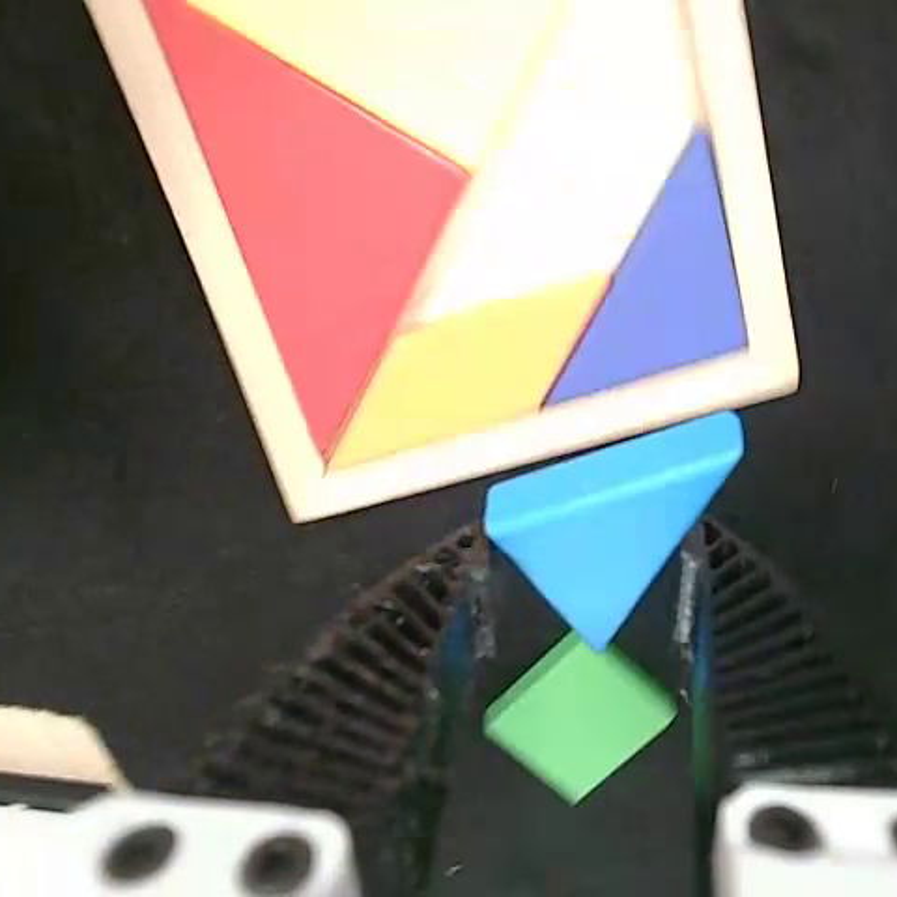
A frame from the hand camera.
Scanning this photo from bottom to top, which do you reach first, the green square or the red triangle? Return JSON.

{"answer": "the green square"}

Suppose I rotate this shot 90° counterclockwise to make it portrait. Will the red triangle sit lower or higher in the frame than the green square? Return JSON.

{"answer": "lower"}

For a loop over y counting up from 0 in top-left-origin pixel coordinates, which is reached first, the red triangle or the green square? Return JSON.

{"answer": "the red triangle"}

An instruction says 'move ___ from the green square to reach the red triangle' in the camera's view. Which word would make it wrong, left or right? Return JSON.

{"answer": "right"}

